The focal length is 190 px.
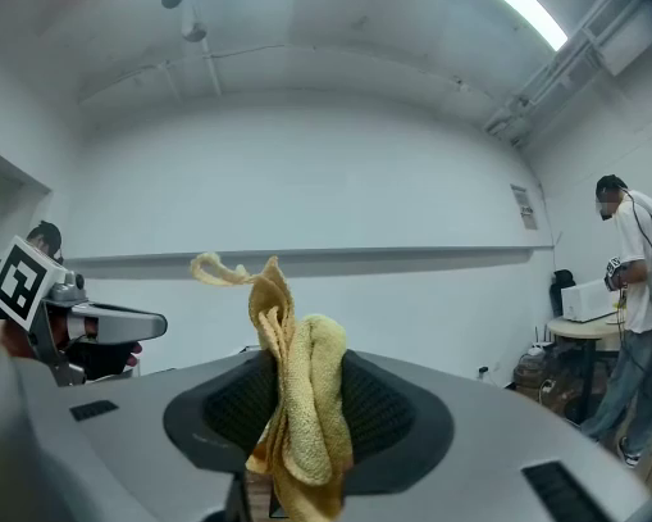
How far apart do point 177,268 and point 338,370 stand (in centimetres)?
150.8

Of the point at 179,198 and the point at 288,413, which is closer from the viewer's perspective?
the point at 288,413

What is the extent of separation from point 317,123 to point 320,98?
416mm

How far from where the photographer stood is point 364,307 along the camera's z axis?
1.34 m

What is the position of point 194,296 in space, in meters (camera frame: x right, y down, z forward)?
(-0.900, 0.254, 1.144)

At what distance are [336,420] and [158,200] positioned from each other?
1.65 meters

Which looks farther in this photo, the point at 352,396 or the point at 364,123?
the point at 364,123

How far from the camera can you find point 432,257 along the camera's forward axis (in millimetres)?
1533

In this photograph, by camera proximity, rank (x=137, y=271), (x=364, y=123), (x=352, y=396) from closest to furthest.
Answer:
(x=352, y=396) → (x=137, y=271) → (x=364, y=123)

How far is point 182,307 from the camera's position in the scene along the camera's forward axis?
111.1 centimetres

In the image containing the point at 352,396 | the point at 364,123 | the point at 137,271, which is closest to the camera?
the point at 352,396

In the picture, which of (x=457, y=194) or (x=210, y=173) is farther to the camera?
(x=457, y=194)

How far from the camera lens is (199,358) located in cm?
106.1

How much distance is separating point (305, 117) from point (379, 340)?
6.221 feet

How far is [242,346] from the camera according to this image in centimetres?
113.7

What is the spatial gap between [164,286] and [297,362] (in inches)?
60.31

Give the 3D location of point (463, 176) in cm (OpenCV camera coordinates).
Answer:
(136.7, -81.7, 162.6)

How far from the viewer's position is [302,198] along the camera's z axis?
1.26 metres

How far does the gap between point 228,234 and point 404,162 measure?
1508 mm

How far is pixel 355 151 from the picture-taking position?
143.6 centimetres

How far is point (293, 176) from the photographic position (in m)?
1.29

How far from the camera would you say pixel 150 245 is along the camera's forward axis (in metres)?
1.00

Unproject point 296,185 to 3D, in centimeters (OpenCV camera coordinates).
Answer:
(-20.0, -52.7, 127.5)
